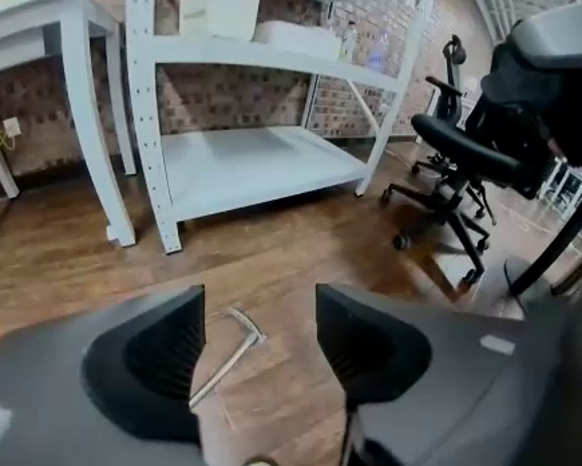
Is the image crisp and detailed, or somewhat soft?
Somewhat soft and blurry
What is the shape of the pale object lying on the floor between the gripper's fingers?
It is long and thin, with a crosswise curved piece at its far end.
Estimate the distance that separates the point at <166, 279> and the point at <233, 359>. Use centimetres. Tell me briefly.
Straight line: 30 cm.
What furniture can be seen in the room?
There is a white shelving unit, a white table at the left, and black office chairs at the right.
Give me the range from the camera to the point at <233, 359>. Use centimetres. Tell me briefly.
Looks like 45 cm.
